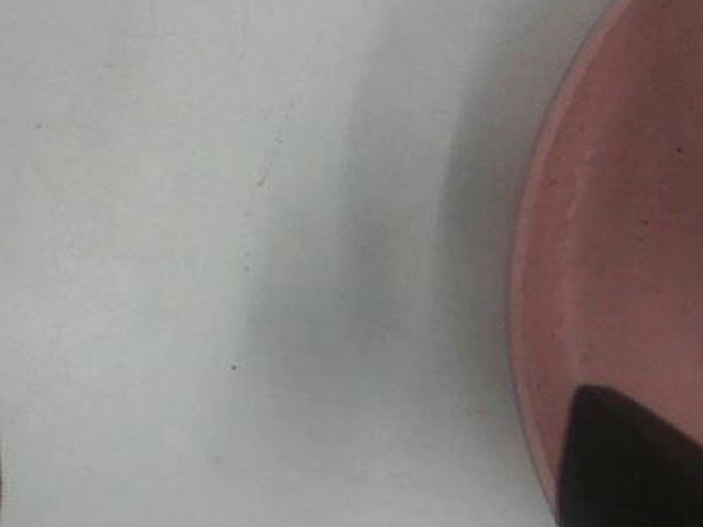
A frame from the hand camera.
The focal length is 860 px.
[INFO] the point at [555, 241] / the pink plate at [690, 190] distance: 33 millimeters.
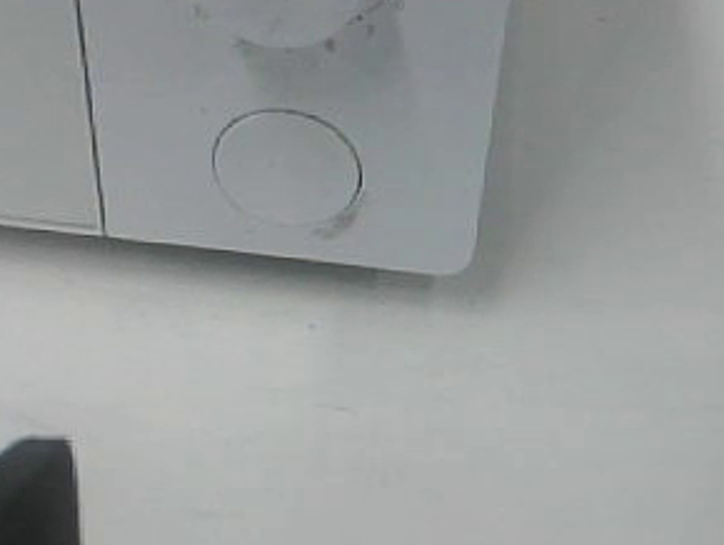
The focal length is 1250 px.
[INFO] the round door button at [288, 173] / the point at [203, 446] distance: 66 millimeters.
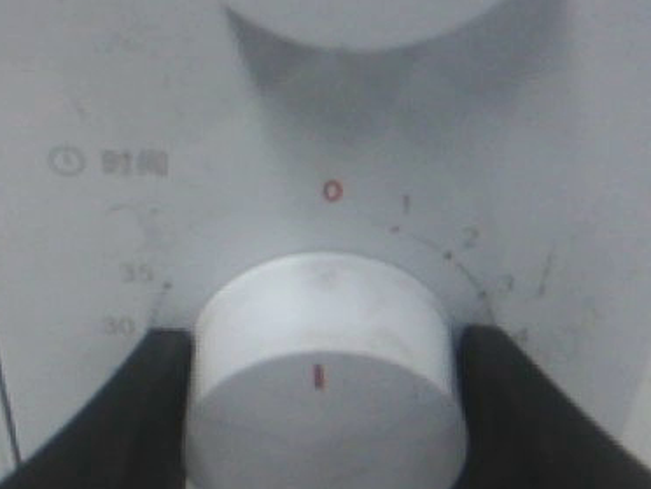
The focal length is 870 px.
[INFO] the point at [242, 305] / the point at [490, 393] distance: 33 millimeters.
